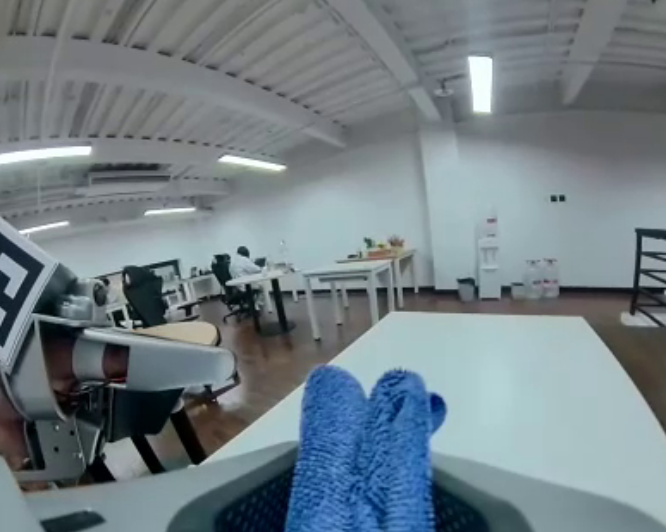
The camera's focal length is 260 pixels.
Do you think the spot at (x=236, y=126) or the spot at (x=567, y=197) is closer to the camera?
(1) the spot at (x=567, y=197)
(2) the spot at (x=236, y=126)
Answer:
1
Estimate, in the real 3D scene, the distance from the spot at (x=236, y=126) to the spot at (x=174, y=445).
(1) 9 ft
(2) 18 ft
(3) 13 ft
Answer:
3
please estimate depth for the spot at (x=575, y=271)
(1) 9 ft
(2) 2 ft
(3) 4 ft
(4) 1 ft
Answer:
1
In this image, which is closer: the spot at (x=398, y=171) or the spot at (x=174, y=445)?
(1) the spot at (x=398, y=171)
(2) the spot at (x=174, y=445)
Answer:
2
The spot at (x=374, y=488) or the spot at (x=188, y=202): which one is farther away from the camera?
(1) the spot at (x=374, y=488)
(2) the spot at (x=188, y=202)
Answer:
2
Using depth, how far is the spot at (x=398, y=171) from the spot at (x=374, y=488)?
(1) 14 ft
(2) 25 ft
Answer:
1
